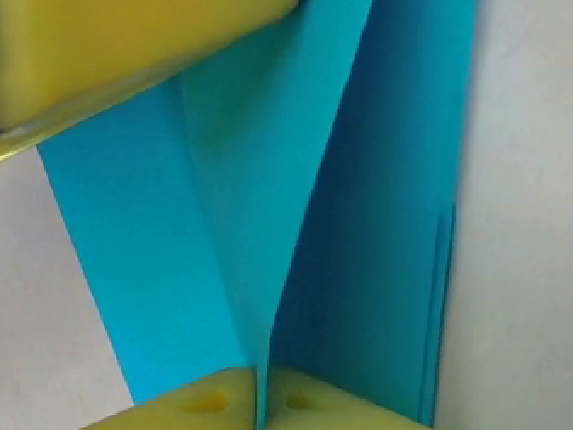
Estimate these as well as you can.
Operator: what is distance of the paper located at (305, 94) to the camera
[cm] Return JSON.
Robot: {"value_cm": 8.8}
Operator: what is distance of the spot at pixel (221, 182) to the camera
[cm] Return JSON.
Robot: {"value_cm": 10.5}
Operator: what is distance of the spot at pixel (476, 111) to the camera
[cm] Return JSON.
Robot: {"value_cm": 7.9}
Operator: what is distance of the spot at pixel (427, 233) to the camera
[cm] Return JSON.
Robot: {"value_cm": 8.3}
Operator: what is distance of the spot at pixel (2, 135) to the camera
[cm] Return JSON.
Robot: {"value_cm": 5.6}
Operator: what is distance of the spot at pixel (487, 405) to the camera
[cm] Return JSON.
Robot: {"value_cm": 8.0}
